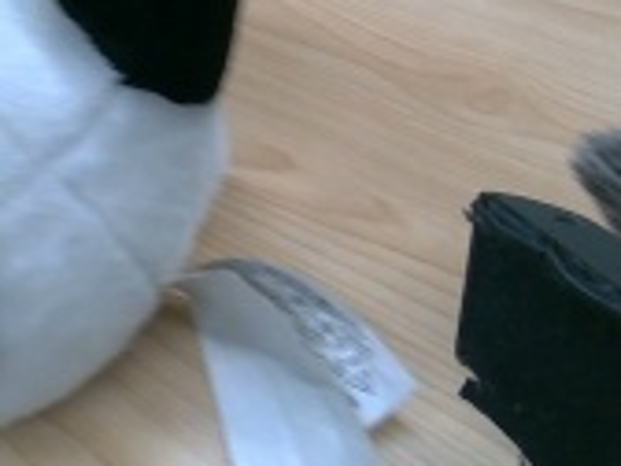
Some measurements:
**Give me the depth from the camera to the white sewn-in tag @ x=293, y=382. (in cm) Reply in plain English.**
The white sewn-in tag @ x=293, y=382 is at a depth of 21.7 centimeters.

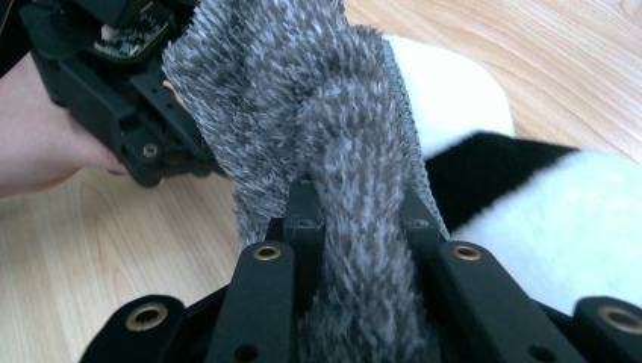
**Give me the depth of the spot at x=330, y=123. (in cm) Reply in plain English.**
The spot at x=330, y=123 is at a depth of 8.9 centimeters.

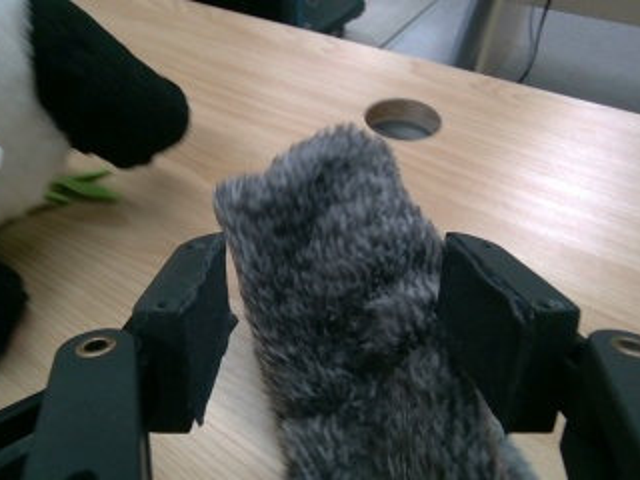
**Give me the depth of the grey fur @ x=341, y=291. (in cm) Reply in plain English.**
The grey fur @ x=341, y=291 is at a depth of 12.7 centimeters.

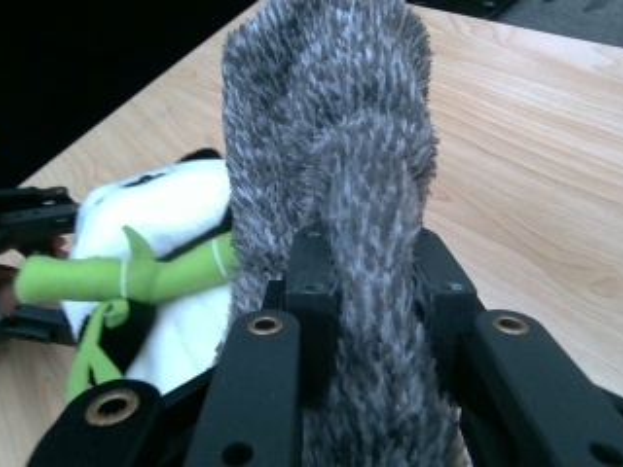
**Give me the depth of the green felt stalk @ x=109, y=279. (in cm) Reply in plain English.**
The green felt stalk @ x=109, y=279 is at a depth of 16.6 centimeters.

